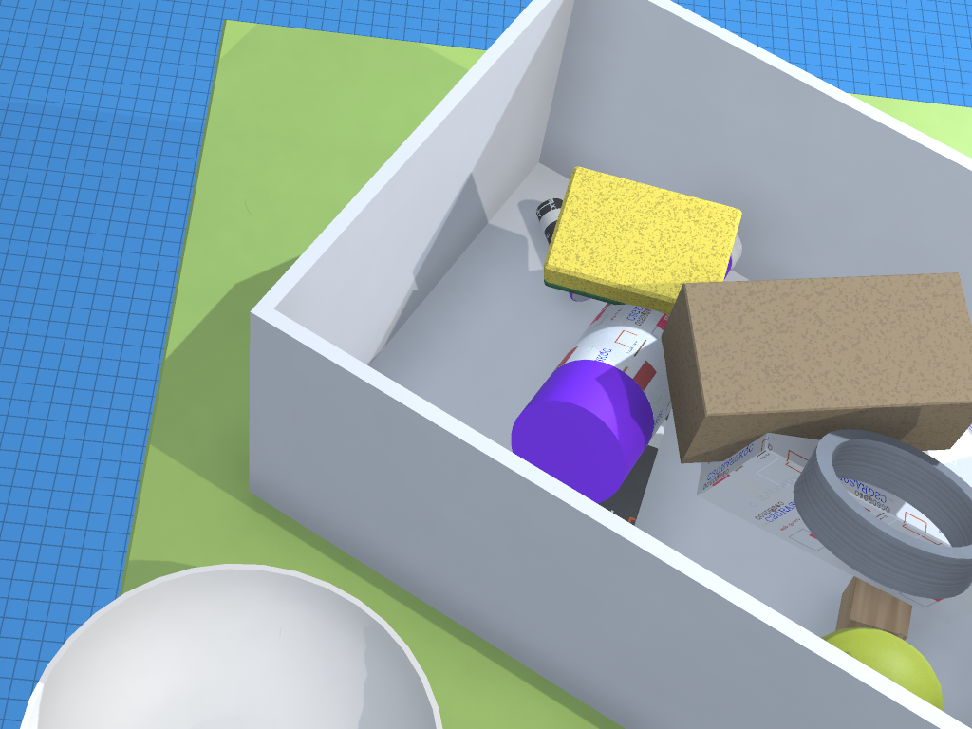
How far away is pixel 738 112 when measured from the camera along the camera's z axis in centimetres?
95.9

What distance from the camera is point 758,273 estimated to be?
104.5cm

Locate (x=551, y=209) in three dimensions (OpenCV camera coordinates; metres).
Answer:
(0.040, -0.093, 1.043)

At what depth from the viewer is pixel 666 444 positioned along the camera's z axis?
98.2 cm

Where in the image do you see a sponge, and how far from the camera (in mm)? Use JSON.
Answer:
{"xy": [636, 241], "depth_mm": 888}

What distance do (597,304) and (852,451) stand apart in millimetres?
244

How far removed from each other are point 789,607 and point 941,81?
1.286 m

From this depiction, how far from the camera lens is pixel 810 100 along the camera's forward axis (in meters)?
0.924

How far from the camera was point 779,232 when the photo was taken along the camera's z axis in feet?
3.310

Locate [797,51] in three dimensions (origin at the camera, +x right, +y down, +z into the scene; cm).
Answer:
(37.2, -37.3, 206.9)

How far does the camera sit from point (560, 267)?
886 millimetres

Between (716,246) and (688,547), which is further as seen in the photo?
(688,547)

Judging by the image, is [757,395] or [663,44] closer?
[757,395]

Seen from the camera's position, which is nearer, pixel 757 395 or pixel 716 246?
pixel 757 395

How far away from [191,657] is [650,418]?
0.846 ft

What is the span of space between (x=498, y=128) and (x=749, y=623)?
34.5 cm

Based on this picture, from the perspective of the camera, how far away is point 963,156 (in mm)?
902

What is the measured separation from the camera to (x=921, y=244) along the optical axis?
953 millimetres
